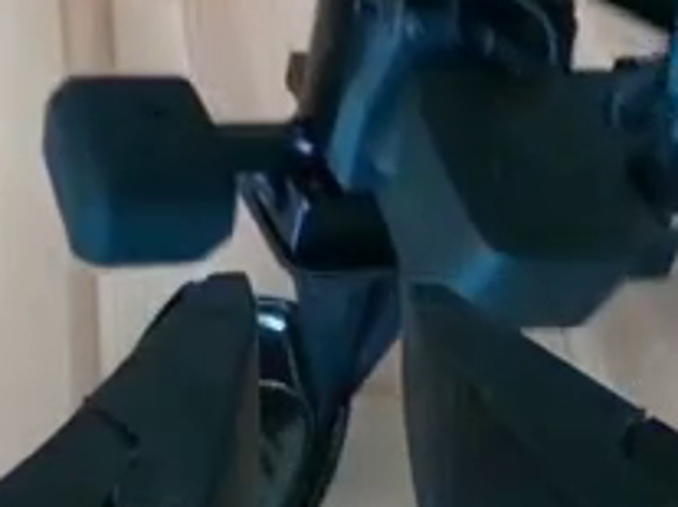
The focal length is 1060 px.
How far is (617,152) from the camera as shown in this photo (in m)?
0.248

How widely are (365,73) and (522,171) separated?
4.7 centimetres

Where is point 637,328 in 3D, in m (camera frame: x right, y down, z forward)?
(0.104, 0.026, 0.391)

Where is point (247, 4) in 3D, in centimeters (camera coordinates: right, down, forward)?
(-4.2, -11.3, 47.1)

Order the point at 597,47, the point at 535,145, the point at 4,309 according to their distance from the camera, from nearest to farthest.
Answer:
1. the point at 535,145
2. the point at 4,309
3. the point at 597,47

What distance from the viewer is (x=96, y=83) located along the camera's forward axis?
27.2 cm

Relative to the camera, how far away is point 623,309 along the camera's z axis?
0.395m

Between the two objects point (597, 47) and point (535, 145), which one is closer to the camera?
point (535, 145)

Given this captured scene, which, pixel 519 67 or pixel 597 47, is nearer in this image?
pixel 519 67

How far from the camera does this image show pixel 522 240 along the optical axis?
0.744ft

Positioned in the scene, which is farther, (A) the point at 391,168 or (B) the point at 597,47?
(B) the point at 597,47

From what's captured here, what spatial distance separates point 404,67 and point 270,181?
5.4 cm

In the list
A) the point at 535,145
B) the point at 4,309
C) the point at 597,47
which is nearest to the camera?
the point at 535,145

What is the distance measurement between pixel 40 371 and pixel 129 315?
0.124 ft

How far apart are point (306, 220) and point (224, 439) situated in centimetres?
20.5

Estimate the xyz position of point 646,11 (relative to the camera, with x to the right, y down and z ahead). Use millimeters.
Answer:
(59, -47, 205)

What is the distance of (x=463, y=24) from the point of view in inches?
9.86

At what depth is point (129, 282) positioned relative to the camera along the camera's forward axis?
402 millimetres

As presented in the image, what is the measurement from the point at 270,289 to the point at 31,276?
9.3cm

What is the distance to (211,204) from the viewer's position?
258mm

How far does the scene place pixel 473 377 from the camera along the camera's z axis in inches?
3.34

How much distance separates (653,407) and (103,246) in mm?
212

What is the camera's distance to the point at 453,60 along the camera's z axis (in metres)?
0.252
